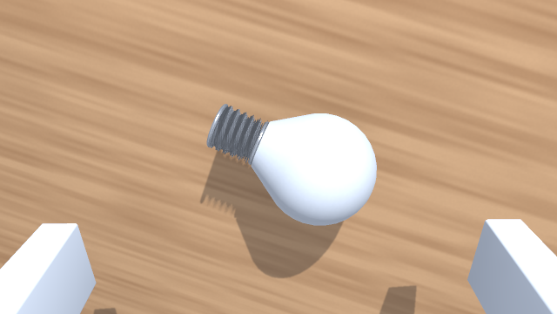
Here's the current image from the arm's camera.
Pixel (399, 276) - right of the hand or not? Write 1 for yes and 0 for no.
1
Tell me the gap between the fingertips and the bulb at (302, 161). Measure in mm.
24 millimetres
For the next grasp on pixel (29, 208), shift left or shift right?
left
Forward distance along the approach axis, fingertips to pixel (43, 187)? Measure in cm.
5.1 centimetres
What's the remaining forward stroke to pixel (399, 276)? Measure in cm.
2.8 centimetres
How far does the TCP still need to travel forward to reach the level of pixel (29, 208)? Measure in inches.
2.0 inches
